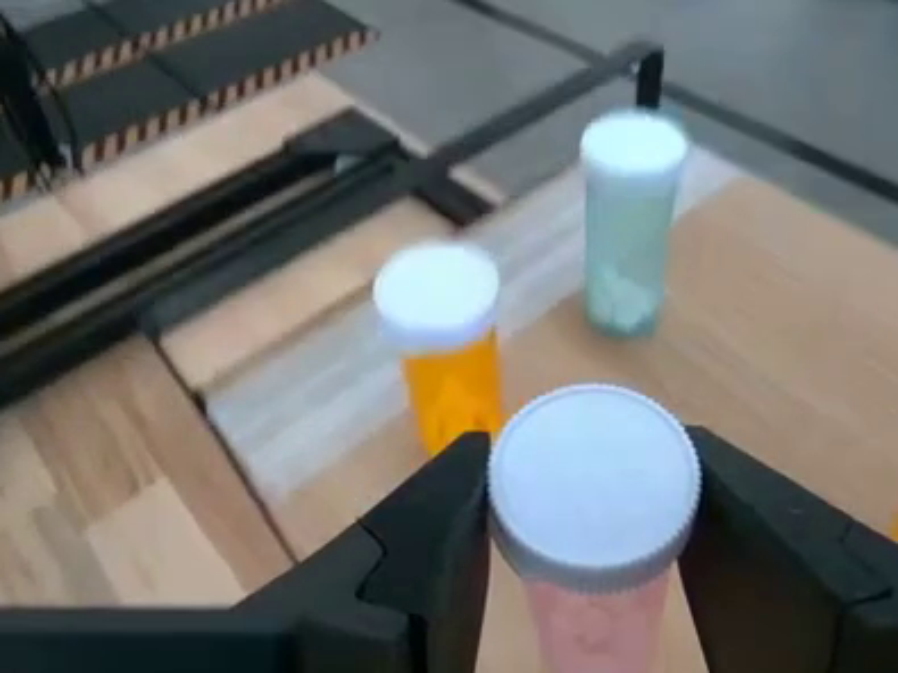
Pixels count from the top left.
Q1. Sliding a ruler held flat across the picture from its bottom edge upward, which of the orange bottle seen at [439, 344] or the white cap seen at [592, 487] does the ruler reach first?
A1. the white cap

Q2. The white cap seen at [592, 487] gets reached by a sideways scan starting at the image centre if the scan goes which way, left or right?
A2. right

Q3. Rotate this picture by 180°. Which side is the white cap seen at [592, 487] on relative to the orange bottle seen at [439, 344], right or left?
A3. left

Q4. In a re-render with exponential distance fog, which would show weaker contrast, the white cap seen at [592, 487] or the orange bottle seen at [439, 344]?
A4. the orange bottle

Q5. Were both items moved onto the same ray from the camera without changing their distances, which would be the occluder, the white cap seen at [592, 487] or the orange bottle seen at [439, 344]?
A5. the white cap

